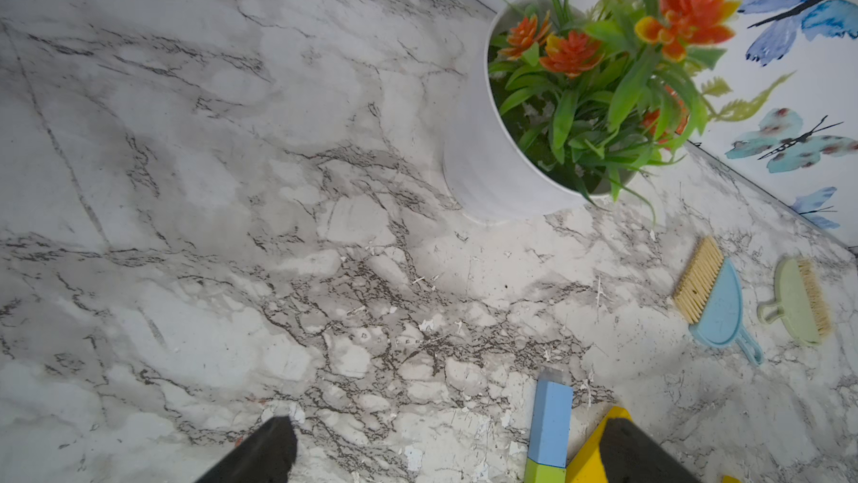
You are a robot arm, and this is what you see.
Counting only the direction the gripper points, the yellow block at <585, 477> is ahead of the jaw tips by 0.100 meters.
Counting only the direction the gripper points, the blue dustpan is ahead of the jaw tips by 0.245 meters.
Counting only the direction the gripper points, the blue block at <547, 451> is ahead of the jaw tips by 0.104 meters.
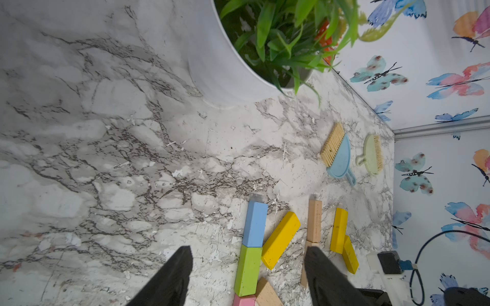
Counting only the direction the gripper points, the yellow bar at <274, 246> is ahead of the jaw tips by 0.123 meters.
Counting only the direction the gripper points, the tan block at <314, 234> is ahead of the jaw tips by 0.176 meters.
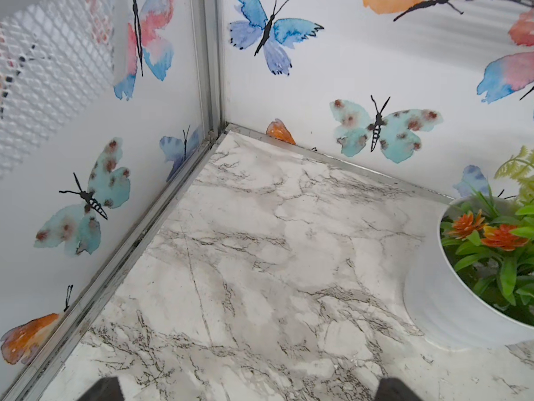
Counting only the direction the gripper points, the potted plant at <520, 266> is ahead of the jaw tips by 0.127 meters.
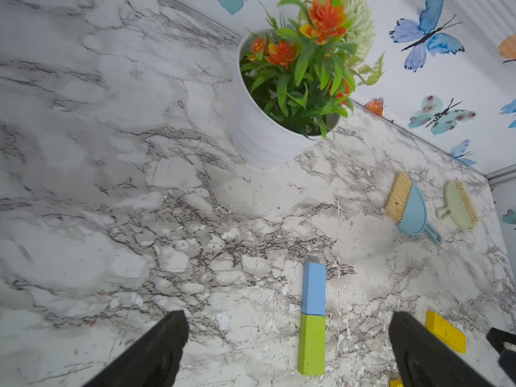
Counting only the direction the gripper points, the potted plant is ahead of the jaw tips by 0.115 meters.
